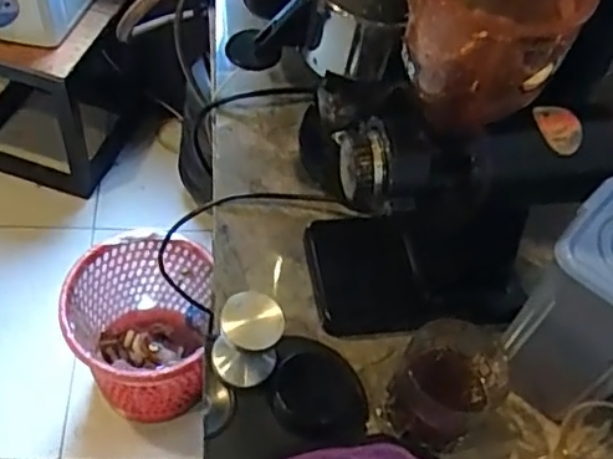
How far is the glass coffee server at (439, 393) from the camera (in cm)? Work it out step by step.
Edge pixels: (446, 319), (446, 450)
Physical size ≈ 10.8 cm
Size in pixels = 450 - 319 = 131 px
Focal length ≈ 700 px
Depth = focal length · physical size / size in pixels = 700 · 10.8 / 131 = 57.7 cm
